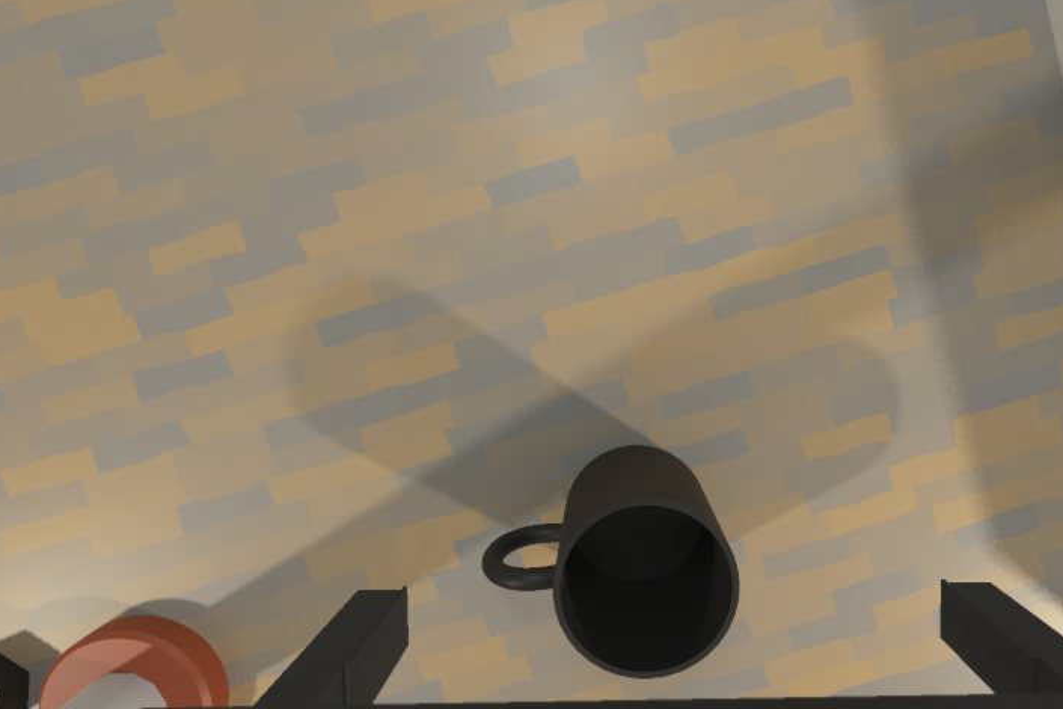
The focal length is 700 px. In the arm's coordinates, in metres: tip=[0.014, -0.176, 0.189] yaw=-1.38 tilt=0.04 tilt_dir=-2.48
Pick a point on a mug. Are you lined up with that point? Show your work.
Mug: at (632, 564)
Spot straight below the gripper: (626, 387)
Gap right in the image ≈ 0.003 m
Gap up in the image ≈ -0.099 m
Image right, in the arm's axes = (cos(yaw), sin(yaw)) = (cos(-1.38), sin(-1.38)) = (0.190, -0.982)
Image up, in the arm's axes = (-sin(yaw), cos(yaw)) = (0.982, 0.190)
Move = gap right × image right + gap up × image up = 0.003 × (0.190, -0.982) + (-0.099) × (0.982, 0.190) = (-0.097, -0.022) m
New position = tip + move = (0.014, -0.176) + (-0.097, -0.022) = (-0.083, -0.198) m
Length of the move = √((-0.097)² + (-0.022)²) = 0.099 m
Lined up (within 0.02 m)? 0.099 ≥ 0.02, so no
